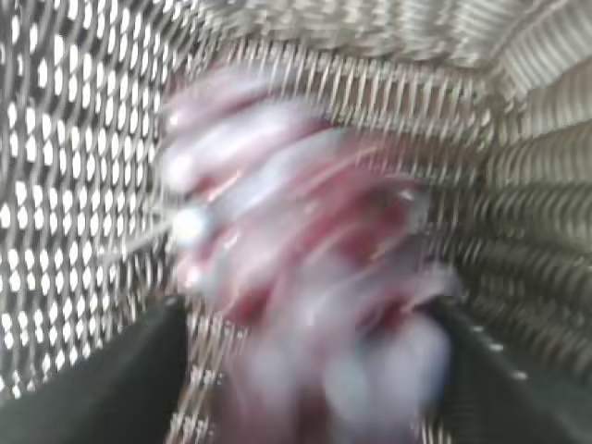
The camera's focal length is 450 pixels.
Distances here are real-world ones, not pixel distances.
The direct distance between the spot at pixel (432, 215) and the spot at pixel (435, 133) works out to 1.4 inches.
The direct distance between the spot at pixel (467, 167) and the spot at pixel (428, 88) works out to 1.6 inches.
The direct distance between the spot at pixel (445, 306) and the spot at pixel (140, 382) works out to 2.8 inches.
For the spot at pixel (467, 167) versus the spot at pixel (140, 382), closer to the camera is the spot at pixel (140, 382).
Measured from the camera, the spot at pixel (435, 133) is 8.1 inches away.
The spot at pixel (428, 88) lies at roughly 8.2 inches from the camera.
The camera is separated from the spot at pixel (445, 306) by 4.3 inches.
